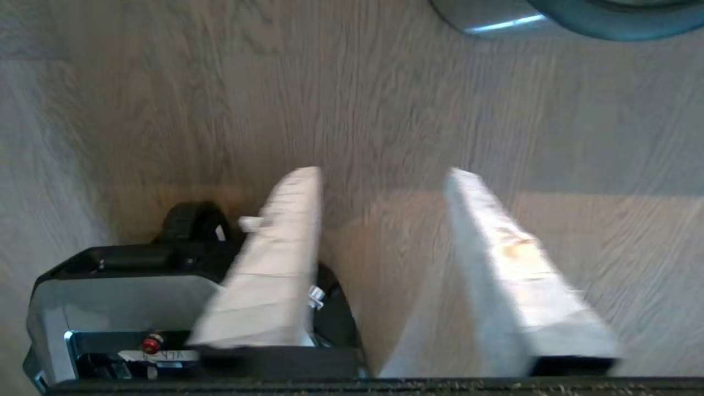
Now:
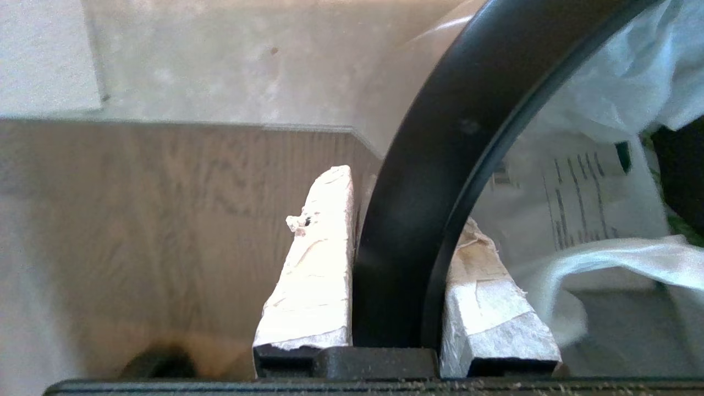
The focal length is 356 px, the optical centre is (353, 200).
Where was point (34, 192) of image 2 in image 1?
[44, 49]
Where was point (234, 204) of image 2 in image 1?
[262, 44]
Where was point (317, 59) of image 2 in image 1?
out of view
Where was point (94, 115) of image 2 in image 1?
out of view
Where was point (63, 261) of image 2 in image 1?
[84, 126]
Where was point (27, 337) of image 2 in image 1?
[53, 214]
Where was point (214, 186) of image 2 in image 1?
[240, 27]
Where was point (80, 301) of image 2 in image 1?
[106, 168]
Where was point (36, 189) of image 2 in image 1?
[45, 46]
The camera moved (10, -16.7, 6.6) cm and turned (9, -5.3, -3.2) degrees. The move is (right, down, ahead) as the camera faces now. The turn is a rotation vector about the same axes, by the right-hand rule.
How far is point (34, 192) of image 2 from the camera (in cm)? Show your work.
Same point in image 1: (44, 49)
Lens distortion: small
Corrected for the turn = (44, 49) rotated by (-9, 5.3, 3.2) degrees = (118, 105)
Disparity in y = 105 - 192 = -87 px
Pixels from centre = 105 - 200 = -95 px
Depth = (focal length * move down - pixels from centre * move ahead) / disparity = (356 * (-16.7) - (-95) * 6.6) / (-87) = (-5945.2 - (-627)) / (-87) = -5318.2 / (-87) = 61.1 cm
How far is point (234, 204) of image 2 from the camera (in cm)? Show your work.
Same point in image 1: (262, 44)
Lens distortion: small
Corrected for the turn = (262, 44) rotated by (-9, 5.3, 3.2) degrees = (307, 105)
Disparity in y = 105 - 204 = -99 px
Pixels from centre = 105 - 200 = -95 px
Depth = (focal length * move down - pixels from centre * move ahead) / disparity = (356 * (-16.7) - (-95) * 6.6) / (-99) = (-5945.2 - (-627)) / (-99) = -5318.2 / (-99) = 53.7 cm
